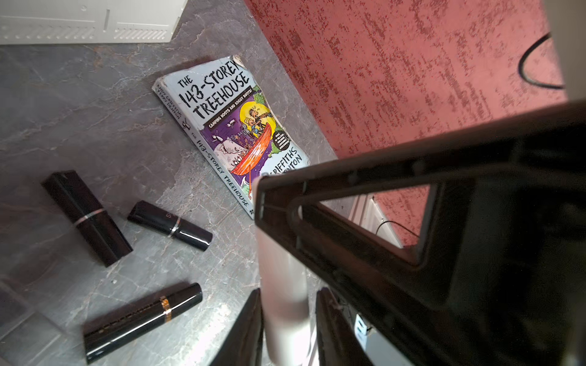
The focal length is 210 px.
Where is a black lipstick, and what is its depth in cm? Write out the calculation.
Location: (125, 329)
Endpoints: (136, 310), (147, 332)
Apparent size = √((147 - 136)² + (332 - 310)²) = 25 px
Real size ≈ 1.8 cm
Distance = focal length · real size / apparent size = 210 · 1.8 / 25 = 15.1 cm
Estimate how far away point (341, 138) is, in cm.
58.8
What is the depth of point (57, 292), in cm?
14.5
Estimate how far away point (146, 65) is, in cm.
24.6
